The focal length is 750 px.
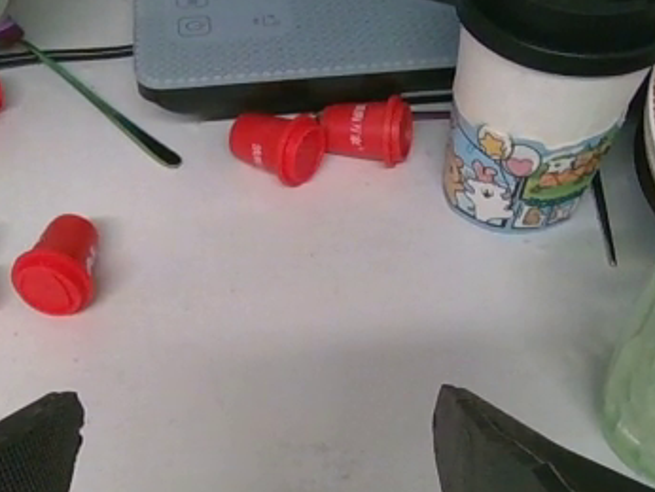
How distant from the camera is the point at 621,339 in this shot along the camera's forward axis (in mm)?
287

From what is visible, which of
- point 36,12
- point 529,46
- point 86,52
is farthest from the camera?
point 36,12

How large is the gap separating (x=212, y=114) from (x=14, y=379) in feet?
0.605

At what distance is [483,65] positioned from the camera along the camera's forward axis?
1.045 ft

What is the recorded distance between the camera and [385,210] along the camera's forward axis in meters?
0.388

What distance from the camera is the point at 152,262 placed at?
1.178ft

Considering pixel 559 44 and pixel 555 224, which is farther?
pixel 555 224

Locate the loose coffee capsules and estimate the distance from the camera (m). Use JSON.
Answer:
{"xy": [57, 263], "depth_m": 0.316}

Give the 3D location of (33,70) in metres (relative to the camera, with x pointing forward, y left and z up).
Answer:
(0.451, 0.180, 0.107)

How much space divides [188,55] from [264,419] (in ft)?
0.631

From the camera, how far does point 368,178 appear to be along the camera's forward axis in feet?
1.322

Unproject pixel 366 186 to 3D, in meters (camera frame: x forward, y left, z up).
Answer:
(0.399, -0.019, 0.030)

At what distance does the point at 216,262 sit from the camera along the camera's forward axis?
36.1cm

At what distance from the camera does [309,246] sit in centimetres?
37.0

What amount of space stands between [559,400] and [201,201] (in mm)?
198

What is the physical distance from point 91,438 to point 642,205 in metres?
0.295

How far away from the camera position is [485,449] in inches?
4.57

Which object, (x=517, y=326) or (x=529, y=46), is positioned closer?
(x=529, y=46)
